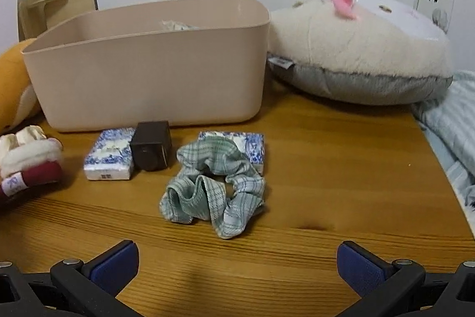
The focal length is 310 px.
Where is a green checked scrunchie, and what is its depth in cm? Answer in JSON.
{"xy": [213, 192], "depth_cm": 22.2}
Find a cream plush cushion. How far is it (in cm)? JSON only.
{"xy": [360, 55], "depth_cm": 30.8}
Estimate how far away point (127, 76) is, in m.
0.292
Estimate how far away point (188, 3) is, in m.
0.422
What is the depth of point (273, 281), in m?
0.206
